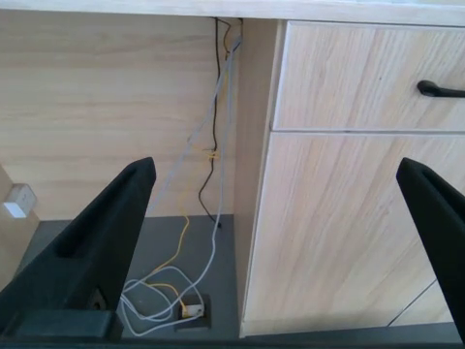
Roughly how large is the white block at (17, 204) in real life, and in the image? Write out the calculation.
Actual size ≈ 10.7 cm
Endpoints: (12, 215), (28, 186)
Size in pixels = √((28 - 12)² + (215 - 186)²) = 33 px
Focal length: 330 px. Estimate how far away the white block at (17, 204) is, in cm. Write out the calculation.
Depth = focal length · actual size / size in pixels = 330 · 10.7 / 33 = 107.0 cm
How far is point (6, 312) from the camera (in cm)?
6.9
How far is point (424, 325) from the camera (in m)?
0.970
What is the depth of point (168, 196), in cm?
120.5
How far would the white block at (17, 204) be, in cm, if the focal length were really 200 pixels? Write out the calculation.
Depth = focal length · actual size / size in pixels = 200 · 10.7 / 33 = 64.8 cm
